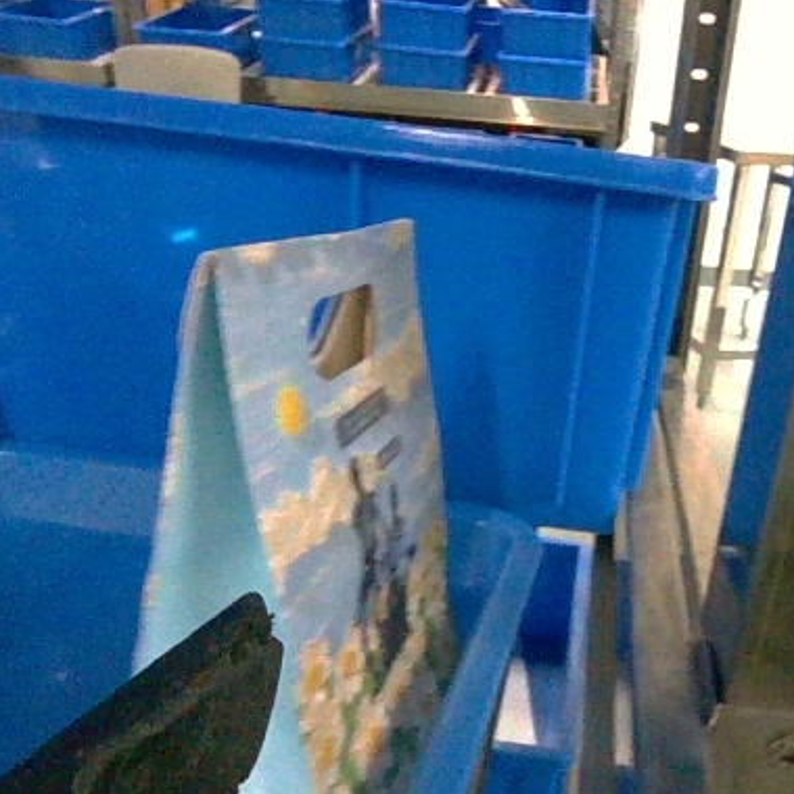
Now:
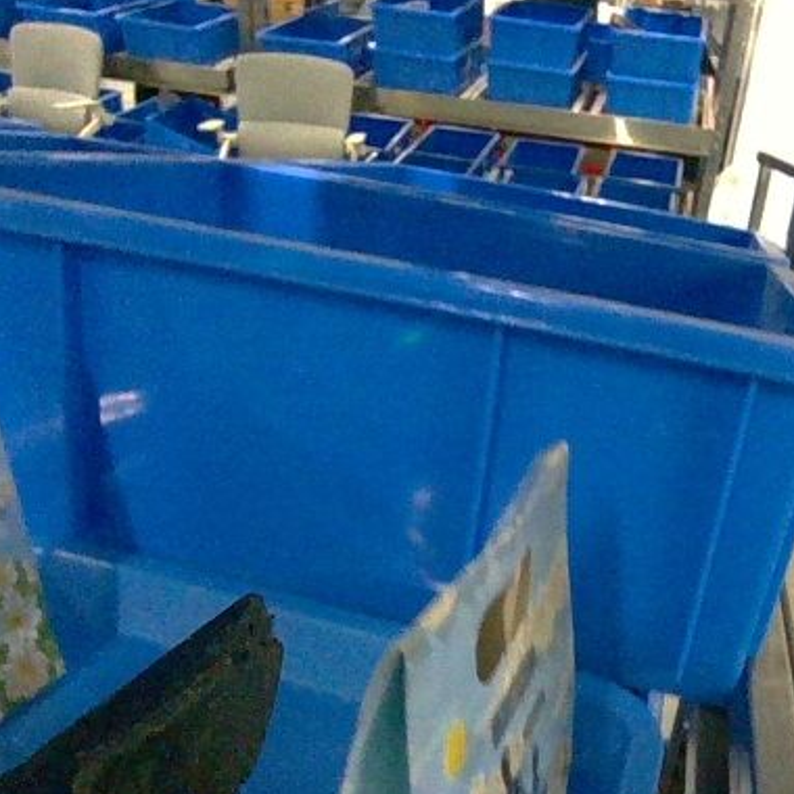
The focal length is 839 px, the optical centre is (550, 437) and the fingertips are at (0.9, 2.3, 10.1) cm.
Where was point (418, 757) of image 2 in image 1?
[241, 380]
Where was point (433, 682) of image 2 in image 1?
[254, 319]
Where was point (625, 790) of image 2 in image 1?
[502, 584]
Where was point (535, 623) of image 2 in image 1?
[385, 369]
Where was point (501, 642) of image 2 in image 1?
[342, 357]
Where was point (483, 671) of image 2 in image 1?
[321, 369]
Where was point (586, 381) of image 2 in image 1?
[444, 211]
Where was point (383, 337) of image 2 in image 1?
[243, 183]
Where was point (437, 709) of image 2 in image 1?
[262, 354]
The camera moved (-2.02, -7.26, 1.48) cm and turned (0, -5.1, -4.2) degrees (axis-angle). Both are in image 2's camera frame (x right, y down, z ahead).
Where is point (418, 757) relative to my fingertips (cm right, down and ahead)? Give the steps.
Match in image 1: (241, 380)
Lens distortion: small
Corrected for the turn = (241, 380) rotated by (0, 5.1, 4.2) degrees = (328, 362)
Shift in y = 362 − 757 = -395 px
Pixels from centre = 362 − 437 = -75 px
Depth = (focal length × move down − pixels from centre × move ahead) / shift = (839 × (-7.26) − (-75) × 1.48) / (-395) = (-6091.14 − (-111)) / (-395) = -5980.14 / (-395) = 15.1 cm
Right of the camera = (x − centre x) × depth / focal length = (418 − 550) × 15.1 / 839 = -2.4 cm
Down from the camera = (y − centre y) × depth / focal length = (757 − 437) × 15.1 / 839 = 5.8 cm
Offset = (right, down, depth) − fingertips = (-2.4, 5.8, 15.1) − (0.9, 2.3, 10.1) = (-3.3, 3.5, 5.0) cm
Between the fingers? no
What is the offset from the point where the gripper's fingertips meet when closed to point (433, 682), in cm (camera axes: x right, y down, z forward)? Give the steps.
Match in image 1: (254, 319)
Lens distortion: small
Corrected for the turn = (254, 319) rotated by (0, 5.1, 4.2) degrees = (345, 304)
Shift in y = 304 − 682 = -378 px
Pixels from centre = 304 − 437 = -133 px
Depth = (focal length × move down − pixels from centre × move ahead) / shift = (839 × (-7.26) − (-133) × 1.48) / (-378) = (-6091.14 − (-196.84)) / (-378) = -5894.3 / (-378) = 15.6 cm
Right of the camera = (x − centre x) × depth / focal length = (433 − 550) × 15.6 / 839 = -2.2 cm
Down from the camera = (y − centre y) × depth / focal length = (682 − 437) × 15.6 / 839 = 4.6 cm
Offset = (right, down, depth) − fingertips = (-2.2, 4.6, 15.6) − (0.9, 2.3, 10.1) = (-3.1, 2.3, 5.5) cm
Between the fingers? no
